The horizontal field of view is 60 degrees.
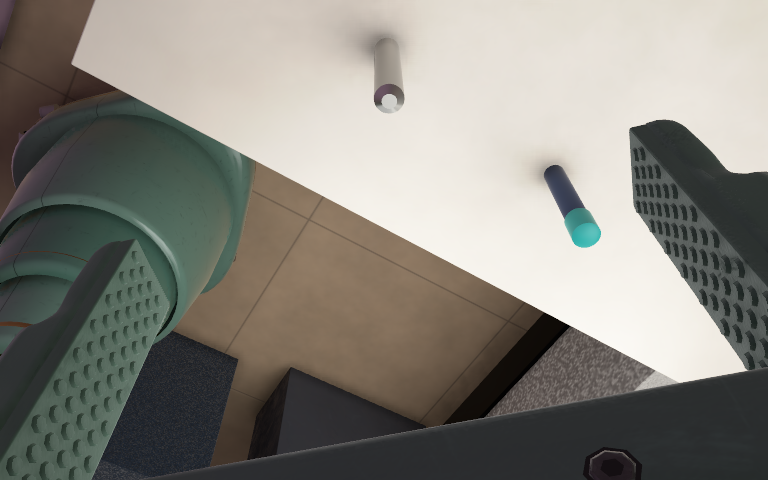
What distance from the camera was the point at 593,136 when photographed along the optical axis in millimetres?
690

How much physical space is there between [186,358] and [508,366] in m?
0.83

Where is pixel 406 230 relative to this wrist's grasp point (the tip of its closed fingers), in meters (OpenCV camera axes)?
(0.025, -0.006, 0.593)

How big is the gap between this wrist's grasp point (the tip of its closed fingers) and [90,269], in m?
0.06

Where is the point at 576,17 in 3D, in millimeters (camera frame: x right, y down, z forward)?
(180, -209, 629)

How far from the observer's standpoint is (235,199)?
4.296ft

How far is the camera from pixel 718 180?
113 millimetres

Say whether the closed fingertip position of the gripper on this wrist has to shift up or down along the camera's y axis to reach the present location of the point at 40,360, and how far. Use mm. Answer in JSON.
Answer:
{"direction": "down", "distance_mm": 25}

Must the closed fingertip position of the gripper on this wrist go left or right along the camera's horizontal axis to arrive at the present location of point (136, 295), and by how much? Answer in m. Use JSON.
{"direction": "left", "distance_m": 0.054}

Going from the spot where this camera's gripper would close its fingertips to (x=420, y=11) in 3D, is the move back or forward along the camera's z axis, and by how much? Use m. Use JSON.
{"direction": "forward", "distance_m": 0.472}

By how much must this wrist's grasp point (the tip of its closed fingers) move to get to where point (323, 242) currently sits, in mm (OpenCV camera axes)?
(-150, 10, 1509)

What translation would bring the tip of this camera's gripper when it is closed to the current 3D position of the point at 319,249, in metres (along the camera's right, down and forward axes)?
(-0.160, 0.028, 1.520)

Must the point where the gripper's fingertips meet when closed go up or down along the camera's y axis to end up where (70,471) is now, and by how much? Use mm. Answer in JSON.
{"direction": "down", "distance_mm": 43}

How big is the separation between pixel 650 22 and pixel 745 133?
16.4 cm

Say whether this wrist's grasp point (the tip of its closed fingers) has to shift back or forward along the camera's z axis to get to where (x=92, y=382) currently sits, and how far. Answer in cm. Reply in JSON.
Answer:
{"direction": "back", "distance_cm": 2.8}

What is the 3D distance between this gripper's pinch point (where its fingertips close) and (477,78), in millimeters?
536

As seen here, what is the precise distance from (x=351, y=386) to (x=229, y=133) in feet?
4.37

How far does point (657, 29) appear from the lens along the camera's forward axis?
25.00 inches

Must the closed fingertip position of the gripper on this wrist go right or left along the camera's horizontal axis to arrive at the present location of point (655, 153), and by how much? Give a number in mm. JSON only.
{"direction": "right", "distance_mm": 52}

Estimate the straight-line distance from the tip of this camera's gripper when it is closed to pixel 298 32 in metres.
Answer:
0.52
